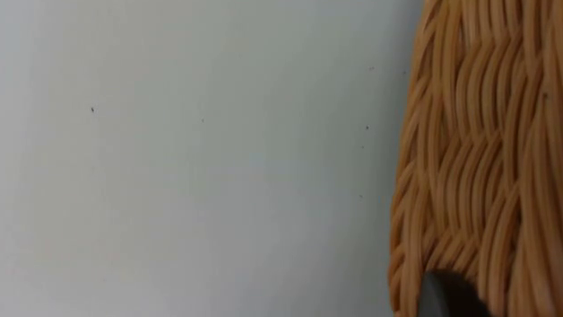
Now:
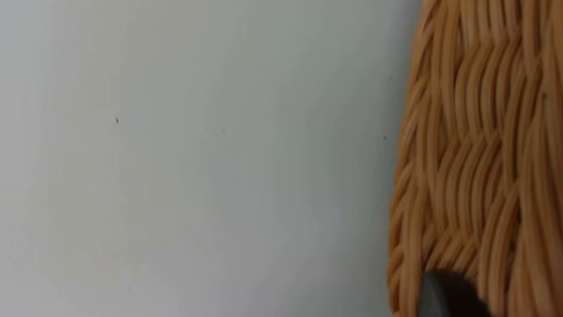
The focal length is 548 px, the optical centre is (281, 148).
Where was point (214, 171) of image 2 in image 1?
[195, 163]
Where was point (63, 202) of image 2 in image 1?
[39, 194]
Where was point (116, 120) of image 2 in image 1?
[94, 111]
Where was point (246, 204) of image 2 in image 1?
[228, 195]
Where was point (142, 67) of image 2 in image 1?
[119, 57]
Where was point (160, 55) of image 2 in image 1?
[138, 44]
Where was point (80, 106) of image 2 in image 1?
[56, 96]
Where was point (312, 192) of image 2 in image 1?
[295, 183]
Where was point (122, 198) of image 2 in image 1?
[100, 189]
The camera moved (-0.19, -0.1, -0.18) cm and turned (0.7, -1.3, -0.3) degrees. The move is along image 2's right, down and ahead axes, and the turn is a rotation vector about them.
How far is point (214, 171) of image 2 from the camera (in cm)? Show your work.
Match in image 1: (195, 163)
Lens distortion: small
Without the rotation = (195, 163) rotated by (-0.7, 1.3, 0.3) degrees = (208, 169)
Parallax in x = 208 - 214 = -6 px, too small to triangulate
Depth ~ 19.2 cm
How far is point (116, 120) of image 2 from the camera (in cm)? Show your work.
Match in image 1: (94, 111)
Lens distortion: small
Without the rotation = (94, 111) rotated by (-0.7, 1.3, 0.3) degrees = (108, 117)
Parallax in x = 108 - 116 = -8 px, too small to triangulate
Depth ~ 17.3 cm
